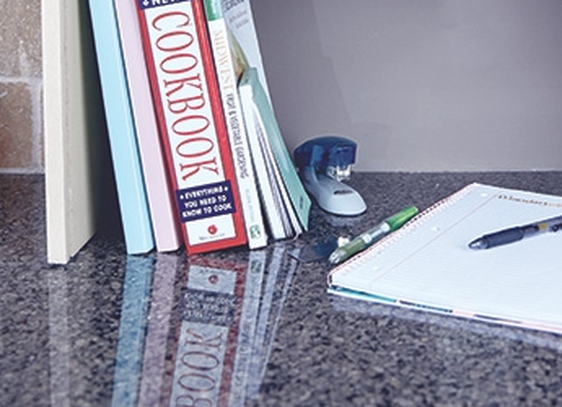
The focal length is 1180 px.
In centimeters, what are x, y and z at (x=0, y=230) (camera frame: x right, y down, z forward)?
(-27, 3, 116)

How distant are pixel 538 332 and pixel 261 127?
35 centimetres

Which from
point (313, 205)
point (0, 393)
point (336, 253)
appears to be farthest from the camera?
point (313, 205)

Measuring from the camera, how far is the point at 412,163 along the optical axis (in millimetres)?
1336

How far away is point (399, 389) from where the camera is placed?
75 cm

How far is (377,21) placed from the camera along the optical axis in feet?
4.29

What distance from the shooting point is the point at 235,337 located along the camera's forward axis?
34.0 inches

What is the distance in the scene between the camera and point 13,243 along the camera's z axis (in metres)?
1.12

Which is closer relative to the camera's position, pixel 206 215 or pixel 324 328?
pixel 324 328

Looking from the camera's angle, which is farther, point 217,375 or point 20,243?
point 20,243

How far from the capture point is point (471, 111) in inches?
51.9

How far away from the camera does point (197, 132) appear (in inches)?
41.7

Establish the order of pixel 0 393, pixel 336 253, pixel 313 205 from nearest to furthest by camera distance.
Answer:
pixel 0 393
pixel 336 253
pixel 313 205

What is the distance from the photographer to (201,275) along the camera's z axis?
1.02m

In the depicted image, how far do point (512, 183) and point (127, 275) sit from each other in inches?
18.2

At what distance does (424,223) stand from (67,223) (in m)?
0.32

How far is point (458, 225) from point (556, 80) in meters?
0.31

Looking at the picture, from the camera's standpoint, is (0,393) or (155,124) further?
(155,124)

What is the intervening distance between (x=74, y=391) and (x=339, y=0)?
672mm

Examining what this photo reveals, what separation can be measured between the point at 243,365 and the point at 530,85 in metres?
0.64

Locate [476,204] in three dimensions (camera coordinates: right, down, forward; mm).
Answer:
(192, 1, 1151)

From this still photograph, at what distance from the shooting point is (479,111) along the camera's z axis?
132 centimetres

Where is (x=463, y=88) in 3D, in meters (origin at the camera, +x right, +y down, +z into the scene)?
(0.20, -0.13, 1.31)
